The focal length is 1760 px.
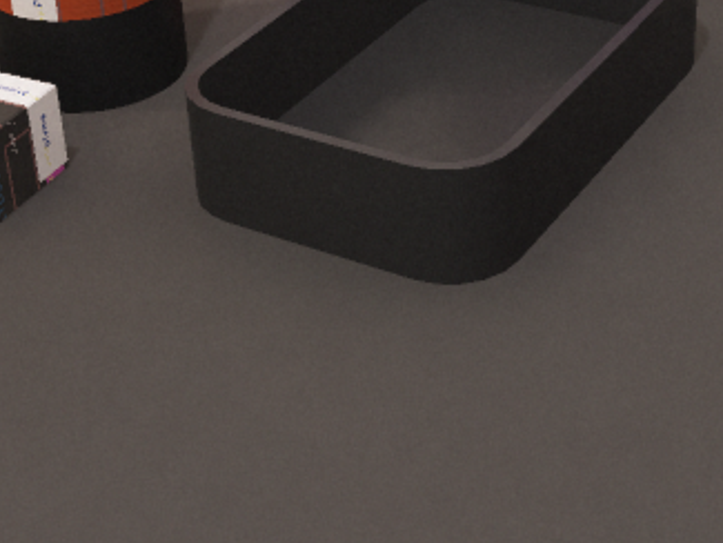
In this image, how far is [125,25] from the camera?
0.662 meters

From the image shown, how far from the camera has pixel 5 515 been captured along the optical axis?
49.2cm

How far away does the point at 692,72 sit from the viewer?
0.678 metres

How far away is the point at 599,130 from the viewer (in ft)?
2.008

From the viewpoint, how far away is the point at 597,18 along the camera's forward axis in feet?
2.336

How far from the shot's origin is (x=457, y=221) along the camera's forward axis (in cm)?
55.7

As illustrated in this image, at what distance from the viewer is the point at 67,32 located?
25.86 inches

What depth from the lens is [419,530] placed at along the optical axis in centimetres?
47.9
